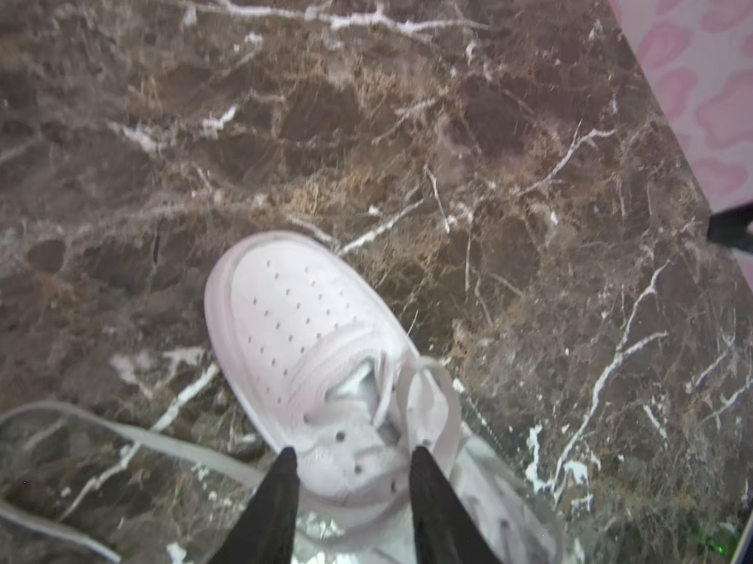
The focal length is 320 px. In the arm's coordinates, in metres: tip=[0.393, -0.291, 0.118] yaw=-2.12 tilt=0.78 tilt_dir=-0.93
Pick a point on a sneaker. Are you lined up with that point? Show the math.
Sneaker: pixel (338, 388)
Going straight down, the gripper lands at: (316, 440)
Gap right in the picture ≈ 0.008 m
Gap up in the picture ≈ 0.019 m
Picture right, in the arm's axes = (cos(yaw), sin(yaw)) = (cos(-2.12), sin(-2.12)) = (-0.522, -0.853)
Picture up, in the arm's axes = (-sin(yaw), cos(yaw)) = (0.853, -0.522)
Move = gap right × picture right + gap up × picture up = 0.008 × (-0.522, -0.853) + 0.019 × (0.853, -0.522) = (0.012, -0.017) m
New position = tip + move = (0.393, -0.291) + (0.012, -0.017) = (0.405, -0.308) m
Distance to move = √(0.012² + (-0.017)²) = 0.021 m
Lined up (within 0.02 m)? 0.021 ≥ 0.02, so no
